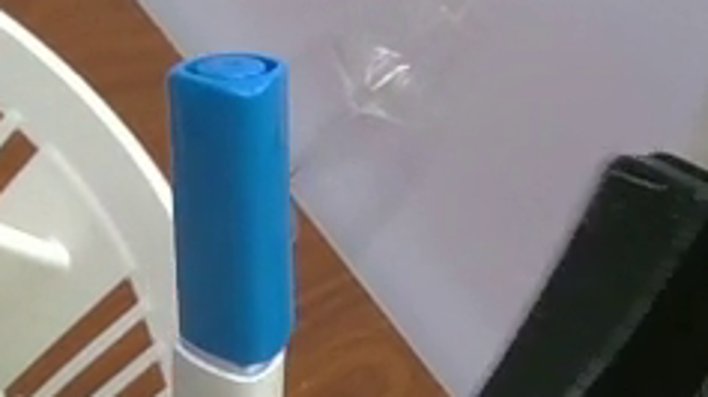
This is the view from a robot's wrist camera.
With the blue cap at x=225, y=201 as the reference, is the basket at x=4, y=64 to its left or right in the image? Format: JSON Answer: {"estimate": "left"}
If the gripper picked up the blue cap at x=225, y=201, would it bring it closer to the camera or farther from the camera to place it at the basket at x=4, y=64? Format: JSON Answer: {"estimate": "farther"}
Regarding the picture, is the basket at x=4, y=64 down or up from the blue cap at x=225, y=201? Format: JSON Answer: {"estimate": "up"}
